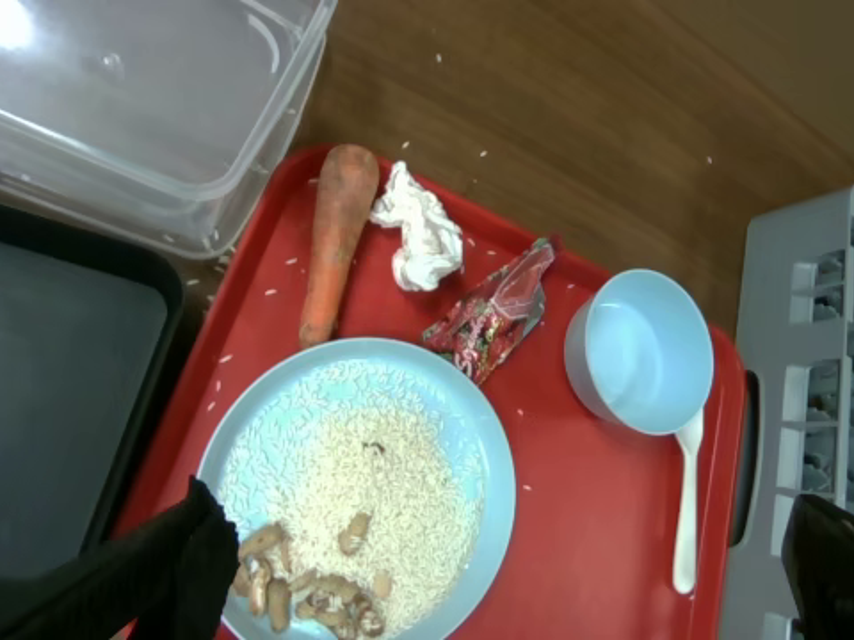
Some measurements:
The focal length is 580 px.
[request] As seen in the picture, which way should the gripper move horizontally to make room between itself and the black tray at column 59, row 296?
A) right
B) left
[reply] A
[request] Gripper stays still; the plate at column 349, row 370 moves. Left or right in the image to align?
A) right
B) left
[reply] A
